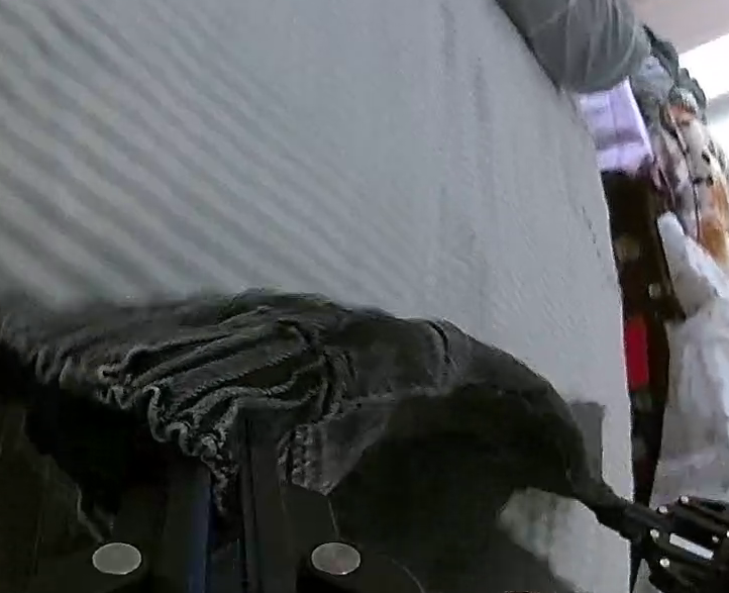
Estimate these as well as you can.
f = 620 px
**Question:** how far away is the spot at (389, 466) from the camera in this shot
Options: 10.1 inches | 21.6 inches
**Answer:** 10.1 inches

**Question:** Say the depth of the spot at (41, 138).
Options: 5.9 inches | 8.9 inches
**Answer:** 8.9 inches

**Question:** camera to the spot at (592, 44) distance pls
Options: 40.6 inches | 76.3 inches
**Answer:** 40.6 inches

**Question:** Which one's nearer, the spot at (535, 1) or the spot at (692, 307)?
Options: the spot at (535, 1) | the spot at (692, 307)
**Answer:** the spot at (535, 1)

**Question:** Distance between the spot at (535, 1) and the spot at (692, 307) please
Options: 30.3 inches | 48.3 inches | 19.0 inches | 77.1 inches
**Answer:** 48.3 inches

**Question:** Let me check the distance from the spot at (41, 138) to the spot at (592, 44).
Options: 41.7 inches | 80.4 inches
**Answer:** 41.7 inches

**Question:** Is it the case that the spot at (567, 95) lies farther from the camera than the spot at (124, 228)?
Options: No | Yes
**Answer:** Yes

